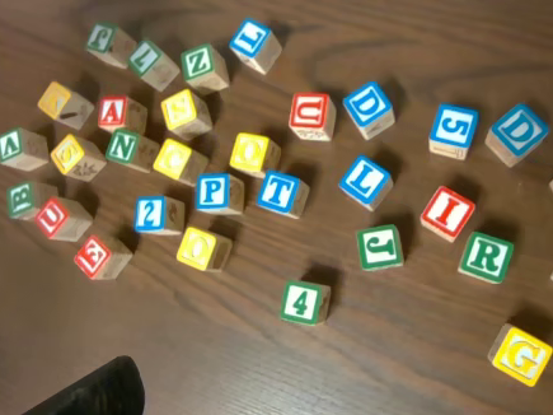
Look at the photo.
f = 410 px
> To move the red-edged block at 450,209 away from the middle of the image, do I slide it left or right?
right
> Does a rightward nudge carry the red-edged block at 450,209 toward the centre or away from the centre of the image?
away from the centre
